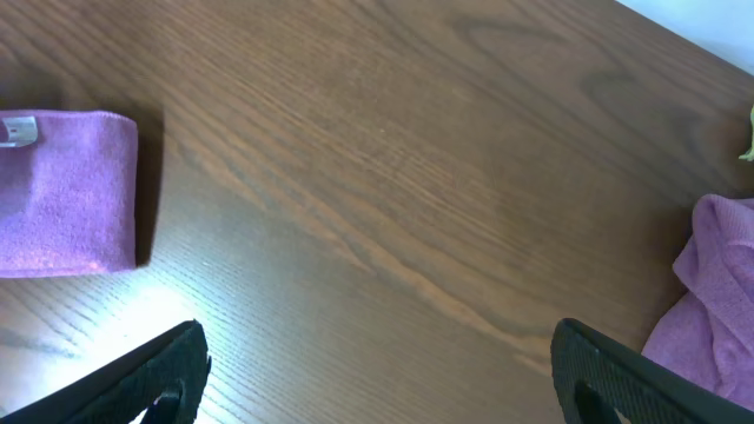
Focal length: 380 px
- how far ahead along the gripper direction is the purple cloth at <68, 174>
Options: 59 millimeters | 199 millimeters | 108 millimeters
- 199 millimeters
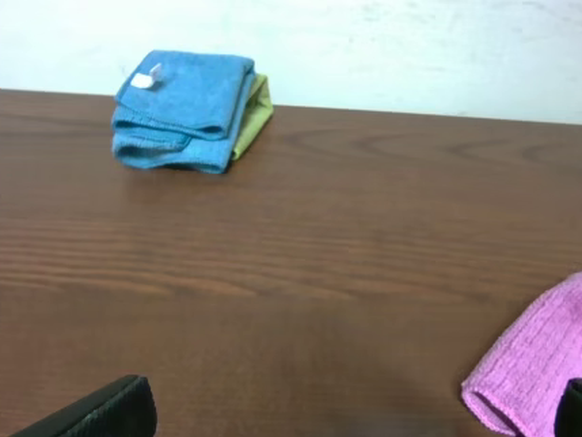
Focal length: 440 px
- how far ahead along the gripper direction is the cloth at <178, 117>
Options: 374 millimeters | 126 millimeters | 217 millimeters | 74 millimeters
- 374 millimeters
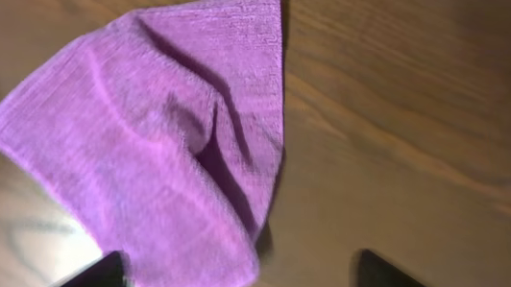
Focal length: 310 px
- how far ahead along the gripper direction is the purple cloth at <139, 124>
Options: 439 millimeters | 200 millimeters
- 200 millimeters
